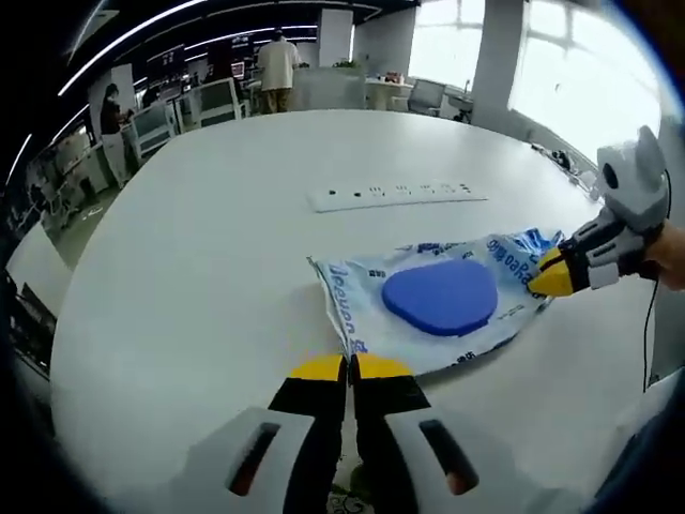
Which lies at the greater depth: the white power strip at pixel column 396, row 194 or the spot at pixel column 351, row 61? spot at pixel column 351, row 61
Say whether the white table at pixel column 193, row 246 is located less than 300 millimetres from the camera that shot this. Yes
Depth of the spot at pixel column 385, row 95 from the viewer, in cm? 266.4
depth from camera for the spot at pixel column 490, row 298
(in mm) 170
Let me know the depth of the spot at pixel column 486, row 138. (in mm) 683
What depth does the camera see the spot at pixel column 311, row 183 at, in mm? 306
